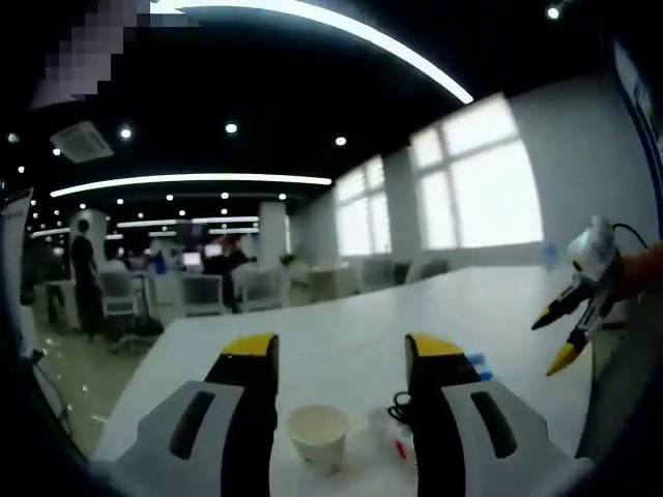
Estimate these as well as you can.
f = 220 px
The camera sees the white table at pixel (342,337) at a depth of 0.65 m.
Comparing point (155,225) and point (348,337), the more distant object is point (155,225).
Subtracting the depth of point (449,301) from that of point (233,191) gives 3.90 m.
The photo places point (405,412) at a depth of 0.20 m.
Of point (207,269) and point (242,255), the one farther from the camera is point (242,255).
